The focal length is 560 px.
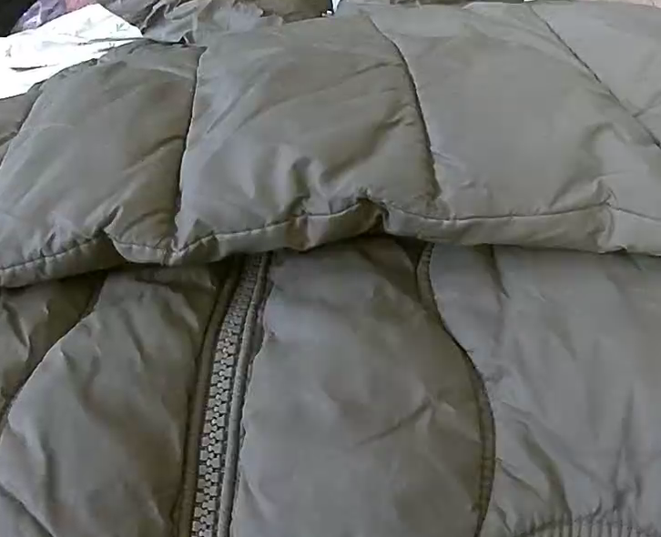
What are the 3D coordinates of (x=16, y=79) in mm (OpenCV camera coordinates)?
(-267, -181, 410)

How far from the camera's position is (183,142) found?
172 mm

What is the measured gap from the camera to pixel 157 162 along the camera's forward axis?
166 mm

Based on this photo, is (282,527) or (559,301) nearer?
(282,527)

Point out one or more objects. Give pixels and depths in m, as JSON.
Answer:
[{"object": "olive-grey quilted hooded jacket", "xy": [415, 399], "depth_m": 0.116}]

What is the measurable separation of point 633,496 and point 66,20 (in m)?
0.52

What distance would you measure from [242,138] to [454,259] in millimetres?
73

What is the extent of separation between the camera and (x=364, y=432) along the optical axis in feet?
0.37

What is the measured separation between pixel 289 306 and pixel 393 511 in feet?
0.20

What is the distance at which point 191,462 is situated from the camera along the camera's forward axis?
0.384 ft

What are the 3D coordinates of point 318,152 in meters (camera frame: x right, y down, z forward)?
(-0.004, -0.033, 0.157)

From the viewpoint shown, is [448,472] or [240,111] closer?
[448,472]

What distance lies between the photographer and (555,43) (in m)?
0.20

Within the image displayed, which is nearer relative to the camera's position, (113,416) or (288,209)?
(113,416)

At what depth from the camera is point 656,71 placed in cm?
17.6

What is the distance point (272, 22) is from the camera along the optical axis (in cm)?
30.1

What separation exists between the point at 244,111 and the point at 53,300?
8.2 centimetres

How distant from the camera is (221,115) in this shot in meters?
0.18
